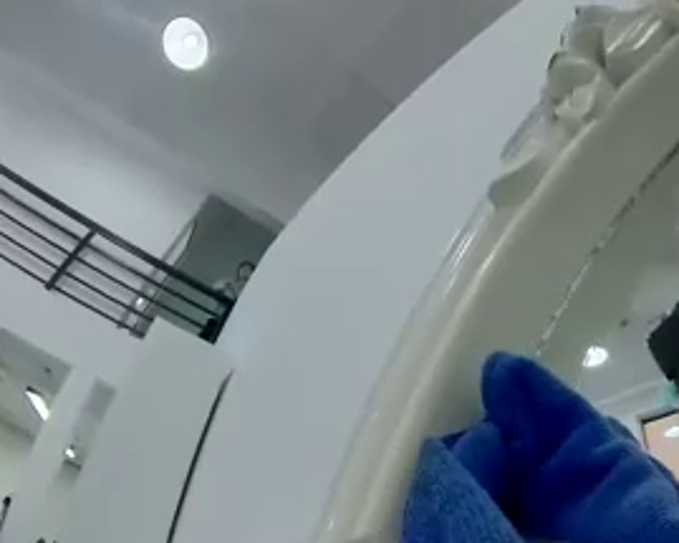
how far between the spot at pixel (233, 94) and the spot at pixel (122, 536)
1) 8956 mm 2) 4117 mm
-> 2)
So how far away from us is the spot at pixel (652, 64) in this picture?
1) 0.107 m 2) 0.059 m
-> 1)
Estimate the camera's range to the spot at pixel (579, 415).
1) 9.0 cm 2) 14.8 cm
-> 1)
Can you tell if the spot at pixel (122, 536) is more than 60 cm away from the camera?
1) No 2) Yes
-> 2)
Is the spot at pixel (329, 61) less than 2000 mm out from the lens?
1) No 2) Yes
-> 1)
